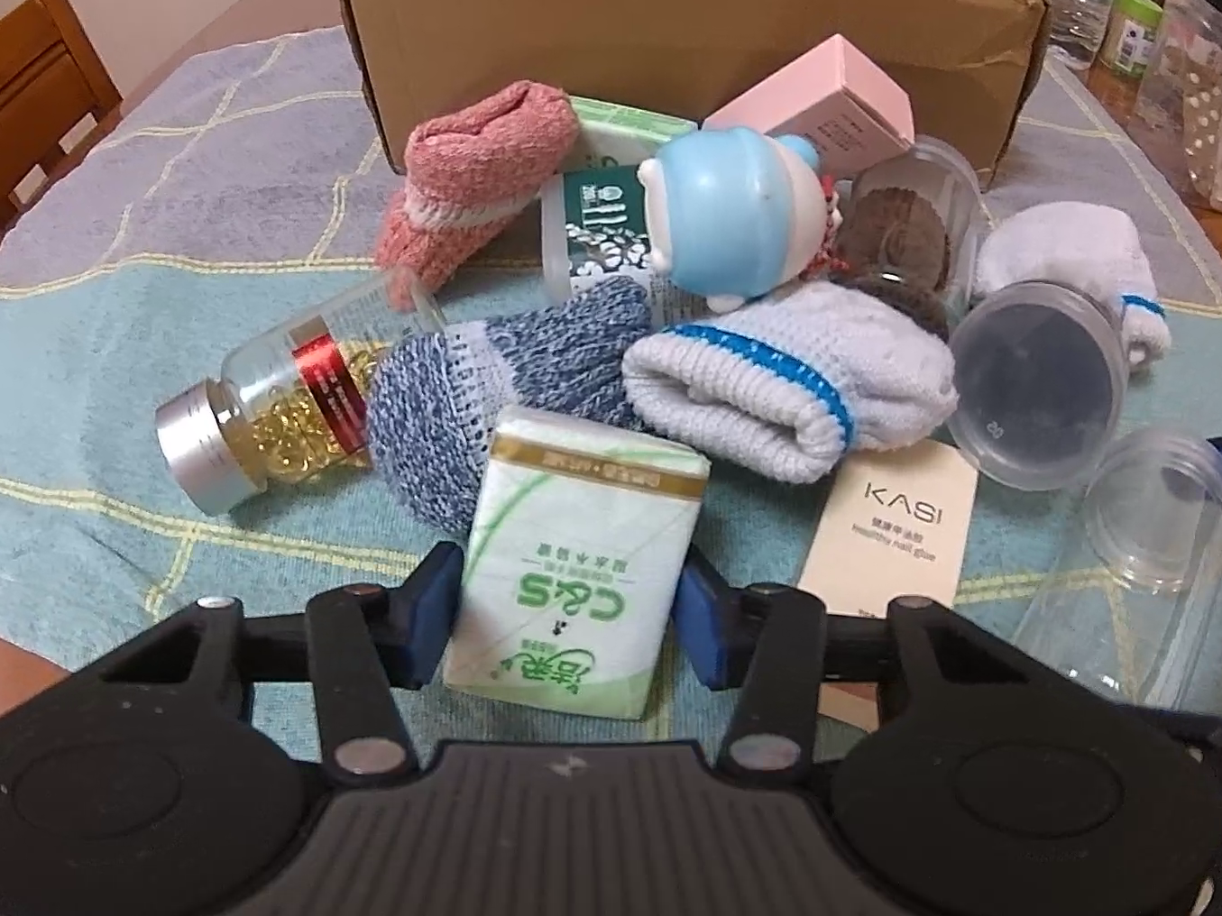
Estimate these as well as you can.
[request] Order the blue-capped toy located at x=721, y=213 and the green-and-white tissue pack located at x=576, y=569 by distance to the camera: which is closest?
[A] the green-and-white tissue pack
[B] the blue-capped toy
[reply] [A] the green-and-white tissue pack
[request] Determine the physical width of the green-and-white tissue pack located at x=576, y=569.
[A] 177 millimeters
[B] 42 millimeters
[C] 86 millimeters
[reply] [B] 42 millimeters
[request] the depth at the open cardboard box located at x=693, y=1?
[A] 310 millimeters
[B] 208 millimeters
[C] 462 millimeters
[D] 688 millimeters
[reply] [B] 208 millimeters
